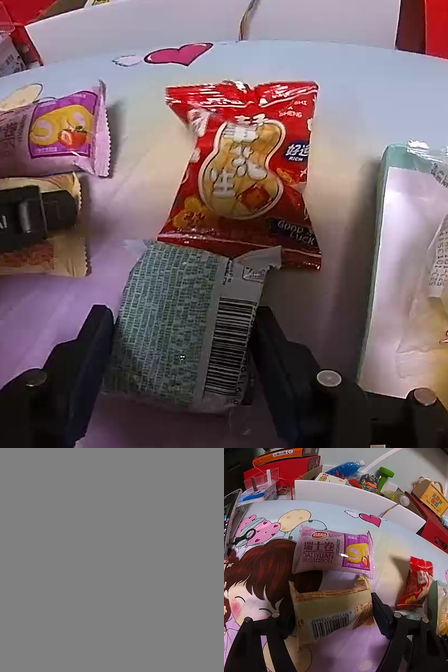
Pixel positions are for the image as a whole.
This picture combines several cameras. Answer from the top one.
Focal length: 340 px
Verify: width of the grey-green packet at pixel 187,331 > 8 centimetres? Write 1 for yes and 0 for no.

0

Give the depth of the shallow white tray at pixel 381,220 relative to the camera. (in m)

~0.117 metres

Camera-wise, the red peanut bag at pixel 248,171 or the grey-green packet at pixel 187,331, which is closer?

the grey-green packet

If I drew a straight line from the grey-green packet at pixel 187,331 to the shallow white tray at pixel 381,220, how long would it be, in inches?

~3.4 inches

